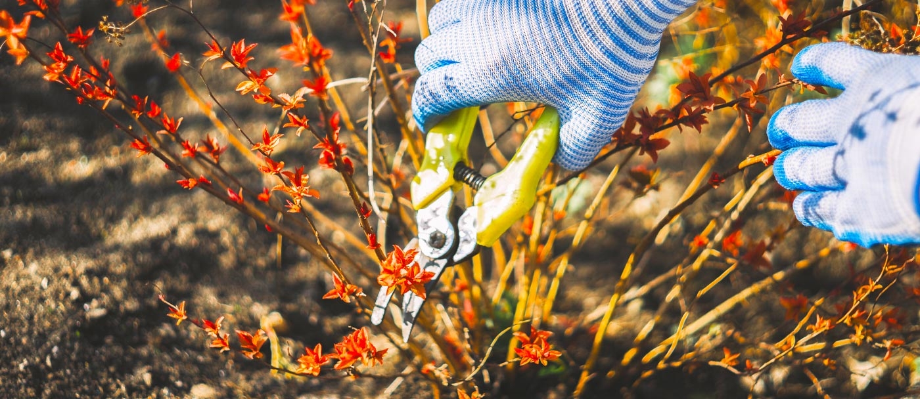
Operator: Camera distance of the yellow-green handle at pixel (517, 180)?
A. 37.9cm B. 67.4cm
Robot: A.
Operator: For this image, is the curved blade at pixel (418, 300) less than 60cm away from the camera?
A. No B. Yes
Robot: B.
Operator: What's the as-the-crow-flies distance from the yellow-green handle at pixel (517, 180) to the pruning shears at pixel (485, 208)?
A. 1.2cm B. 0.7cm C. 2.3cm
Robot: C.
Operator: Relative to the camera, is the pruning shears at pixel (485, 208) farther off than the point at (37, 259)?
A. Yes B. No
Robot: B.
